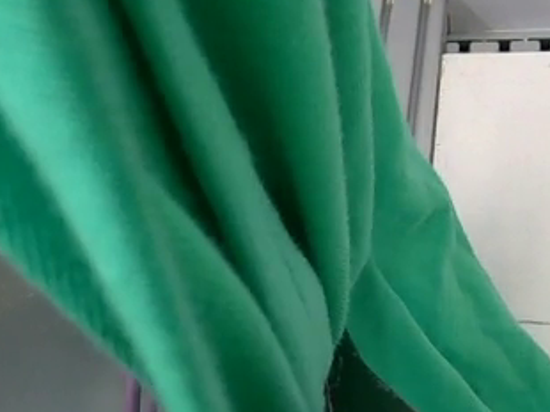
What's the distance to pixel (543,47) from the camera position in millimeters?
about 515 mm
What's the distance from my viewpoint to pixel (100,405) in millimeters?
about 422 mm
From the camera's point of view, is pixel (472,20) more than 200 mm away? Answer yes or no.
yes
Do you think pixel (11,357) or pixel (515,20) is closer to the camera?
pixel (11,357)
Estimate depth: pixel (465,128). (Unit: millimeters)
about 469 mm
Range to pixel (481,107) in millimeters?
about 476 mm
